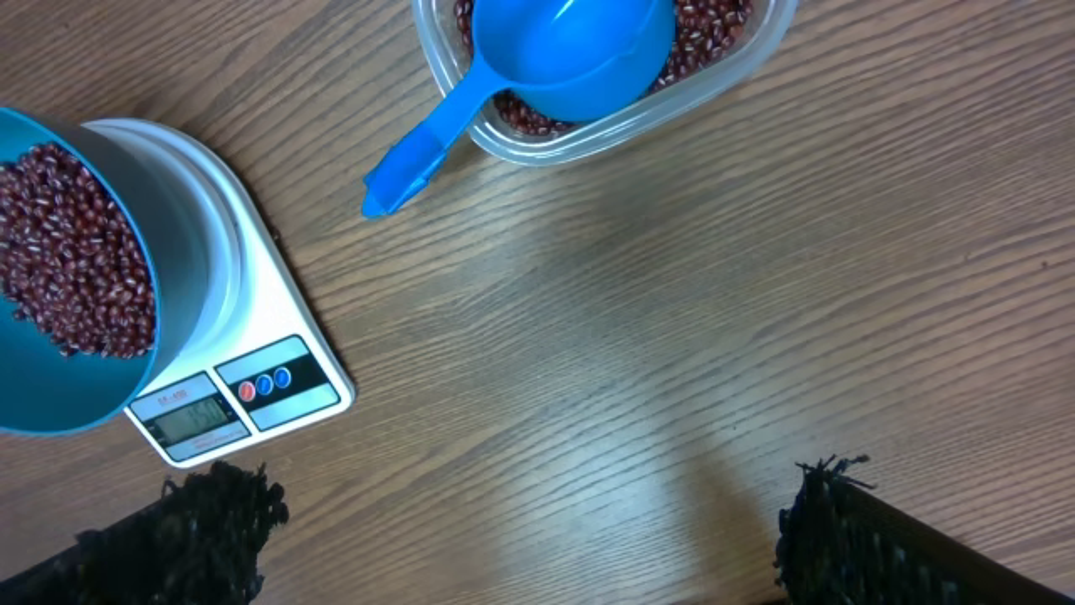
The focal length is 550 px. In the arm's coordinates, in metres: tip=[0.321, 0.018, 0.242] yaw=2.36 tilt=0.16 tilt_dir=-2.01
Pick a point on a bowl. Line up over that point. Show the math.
Bowl: pixel (49, 404)
Where the gripper would land: (558, 246)
Offset right in the picture ≈ -0.275 m
Offset up in the picture ≈ -0.077 m
Picture right, in the arm's axes = (cos(yaw), sin(yaw)) = (cos(2.36), sin(2.36)) = (-0.710, 0.704)
Picture up, in the arm's axes = (-sin(yaw), cos(yaw)) = (-0.704, -0.710)
Move = offset right × picture right + offset up × picture up = -0.275 × (-0.710, 0.704) + (-0.077) × (-0.704, -0.710) = (0.249, -0.139) m
Goal = tip + move = (0.321, 0.018) + (0.249, -0.139) = (0.570, -0.121) m
Distance to move = √(0.249² + (-0.139)²) = 0.285 m
Lined up before the move (within 0.02 m)? 0.285 ≥ 0.02, so no
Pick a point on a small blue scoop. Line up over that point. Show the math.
Small blue scoop: pixel (563, 49)
Where the gripper would land: (558, 246)
Offset right in the picture ≈ 0.002 m
Offset up in the picture ≈ 0.100 m
Picture right, in the arm's axes = (cos(yaw), sin(yaw)) = (cos(2.36), sin(2.36)) = (-0.710, 0.704)
Picture up, in the arm's axes = (-sin(yaw), cos(yaw)) = (-0.704, -0.710)
Move = offset right × picture right + offset up × picture up = 0.002 × (-0.710, 0.704) + 0.100 × (-0.704, -0.710) = (-0.072, -0.070) m
Goal = tip + move = (0.321, 0.018) + (-0.072, -0.070) = (0.249, -0.052) m
Distance to move = √((-0.072)² + (-0.070)²) = 0.100 m
Lined up before the move (within 0.02 m)? 0.100 ≥ 0.02, so no
